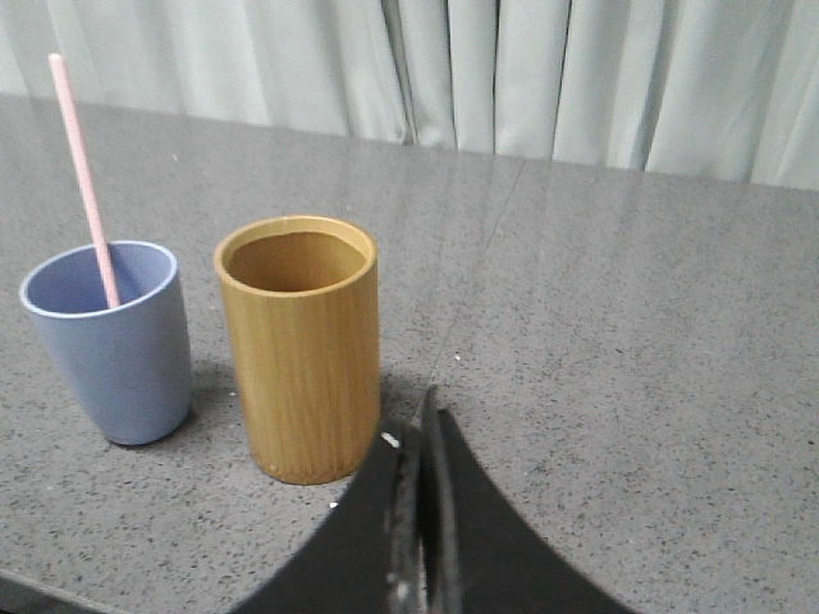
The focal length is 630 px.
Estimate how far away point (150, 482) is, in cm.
36.0
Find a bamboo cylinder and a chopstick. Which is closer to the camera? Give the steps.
Bamboo cylinder: pixel (301, 352), depth ≈ 30.7 cm
Chopstick: pixel (83, 181), depth ≈ 36.5 cm
Compare the depths: 30.7 < 36.5
Closer: bamboo cylinder
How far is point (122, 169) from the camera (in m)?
0.745
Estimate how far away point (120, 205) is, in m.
0.668
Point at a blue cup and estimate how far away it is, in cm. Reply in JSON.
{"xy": [108, 346], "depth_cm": 32.8}
